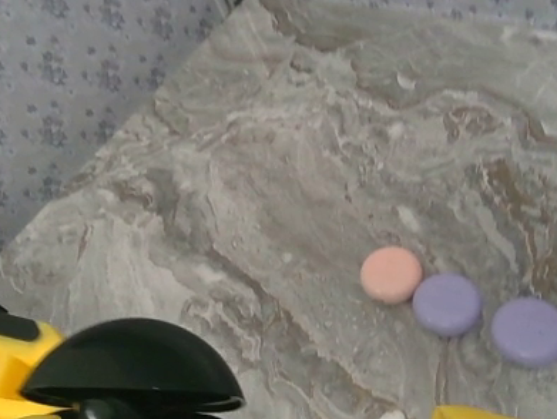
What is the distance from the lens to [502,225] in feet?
1.52

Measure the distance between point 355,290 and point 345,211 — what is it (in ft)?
0.28

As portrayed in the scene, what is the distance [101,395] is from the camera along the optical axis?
107 millimetres

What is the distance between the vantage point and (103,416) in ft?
0.35

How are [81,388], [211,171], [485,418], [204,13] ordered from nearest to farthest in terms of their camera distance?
[485,418] → [81,388] → [211,171] → [204,13]

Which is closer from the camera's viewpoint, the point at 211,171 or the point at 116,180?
the point at 211,171

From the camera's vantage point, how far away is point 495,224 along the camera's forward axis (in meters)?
0.47

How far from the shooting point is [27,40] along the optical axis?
2.278ft

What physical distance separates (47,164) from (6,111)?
96 millimetres

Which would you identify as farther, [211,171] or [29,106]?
[29,106]

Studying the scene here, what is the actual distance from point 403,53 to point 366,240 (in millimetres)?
250

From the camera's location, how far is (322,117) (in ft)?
2.04

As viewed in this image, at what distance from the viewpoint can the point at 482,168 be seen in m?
0.51

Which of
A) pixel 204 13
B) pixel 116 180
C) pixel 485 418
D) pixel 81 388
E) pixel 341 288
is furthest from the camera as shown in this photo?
pixel 204 13

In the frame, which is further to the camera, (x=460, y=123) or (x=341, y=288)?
(x=460, y=123)

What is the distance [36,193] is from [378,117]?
48.8 centimetres

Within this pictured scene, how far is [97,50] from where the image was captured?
30.31 inches

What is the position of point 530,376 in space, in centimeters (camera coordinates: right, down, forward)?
(17.2, 11.4, 38.7)

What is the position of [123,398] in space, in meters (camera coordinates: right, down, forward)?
(-0.031, 0.038, 0.108)

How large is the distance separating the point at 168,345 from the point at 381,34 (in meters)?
0.62

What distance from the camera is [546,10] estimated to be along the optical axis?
1.937ft

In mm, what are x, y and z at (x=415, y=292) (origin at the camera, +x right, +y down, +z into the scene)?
(105, 65, 438)

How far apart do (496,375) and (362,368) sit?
0.10m
